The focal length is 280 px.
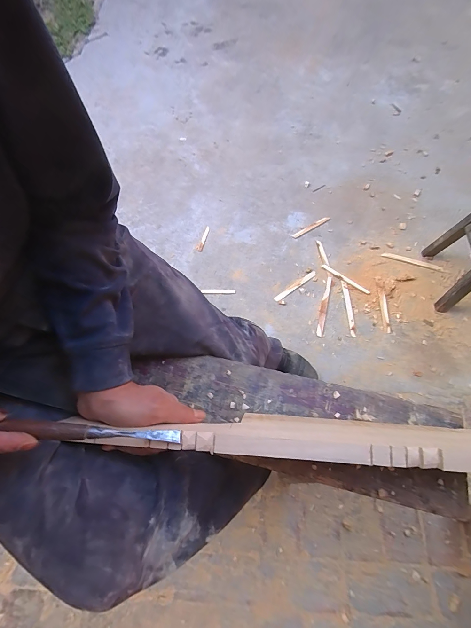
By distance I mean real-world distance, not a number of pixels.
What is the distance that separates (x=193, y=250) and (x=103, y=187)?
954 millimetres

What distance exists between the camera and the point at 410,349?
1077 mm

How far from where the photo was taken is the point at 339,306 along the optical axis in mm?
1145

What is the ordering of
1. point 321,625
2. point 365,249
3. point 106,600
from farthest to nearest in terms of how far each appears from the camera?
1. point 365,249
2. point 321,625
3. point 106,600

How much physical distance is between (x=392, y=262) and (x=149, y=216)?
3.684 ft

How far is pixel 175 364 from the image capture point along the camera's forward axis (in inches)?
18.89

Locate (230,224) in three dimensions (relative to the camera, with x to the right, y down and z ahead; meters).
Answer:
(-0.022, -0.405, 1.287)

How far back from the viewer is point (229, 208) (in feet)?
4.443

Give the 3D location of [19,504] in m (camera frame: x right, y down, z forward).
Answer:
(-0.206, 0.182, 0.272)

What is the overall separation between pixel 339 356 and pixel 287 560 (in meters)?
0.646

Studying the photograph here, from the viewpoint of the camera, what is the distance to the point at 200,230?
1290 millimetres

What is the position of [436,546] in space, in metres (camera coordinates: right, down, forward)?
(0.605, 0.699, 0.855)

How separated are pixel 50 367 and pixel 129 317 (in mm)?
121

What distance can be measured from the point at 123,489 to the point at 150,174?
152.6 centimetres

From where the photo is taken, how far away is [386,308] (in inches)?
45.74

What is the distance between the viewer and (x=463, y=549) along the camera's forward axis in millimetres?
850

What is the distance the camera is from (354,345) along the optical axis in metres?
1.077

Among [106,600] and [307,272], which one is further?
[307,272]

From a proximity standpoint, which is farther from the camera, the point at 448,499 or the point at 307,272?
the point at 307,272

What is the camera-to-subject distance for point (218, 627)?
76.4 cm

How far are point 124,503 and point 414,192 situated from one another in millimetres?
1794

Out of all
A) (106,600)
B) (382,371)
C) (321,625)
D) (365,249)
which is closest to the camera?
(106,600)

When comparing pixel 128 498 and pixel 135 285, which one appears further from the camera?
pixel 135 285
